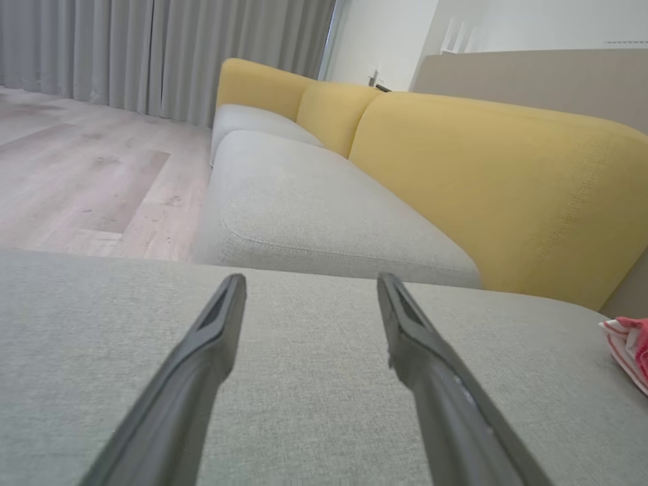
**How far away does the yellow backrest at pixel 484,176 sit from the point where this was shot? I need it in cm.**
Roughly 81.6cm.

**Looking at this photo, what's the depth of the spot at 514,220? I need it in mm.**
I'd estimate 720mm.

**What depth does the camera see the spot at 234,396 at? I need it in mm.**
Roughly 194mm from the viewpoint.

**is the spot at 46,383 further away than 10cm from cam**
yes

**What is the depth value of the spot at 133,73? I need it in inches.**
Somewhere near 115.2in.

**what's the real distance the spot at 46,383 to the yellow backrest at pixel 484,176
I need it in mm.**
It's about 879mm.

